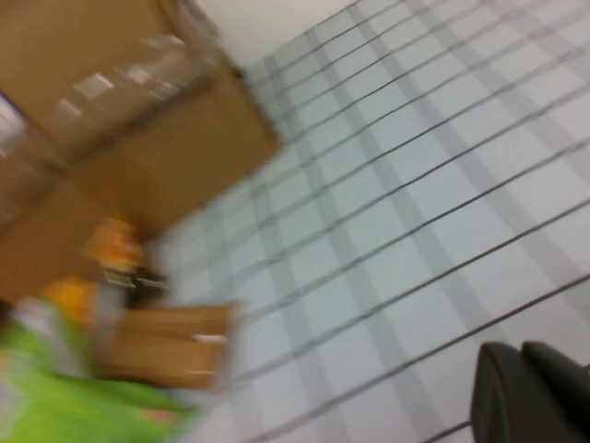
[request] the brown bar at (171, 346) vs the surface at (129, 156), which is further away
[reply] the surface at (129, 156)
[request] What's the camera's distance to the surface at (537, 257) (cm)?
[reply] 29.2 centimetres
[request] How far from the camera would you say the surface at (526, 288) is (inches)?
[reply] 11.2 inches
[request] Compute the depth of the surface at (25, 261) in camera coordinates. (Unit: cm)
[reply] 45.5 centimetres
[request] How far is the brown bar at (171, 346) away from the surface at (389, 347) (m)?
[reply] 0.146 metres
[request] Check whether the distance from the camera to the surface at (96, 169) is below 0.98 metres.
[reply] yes
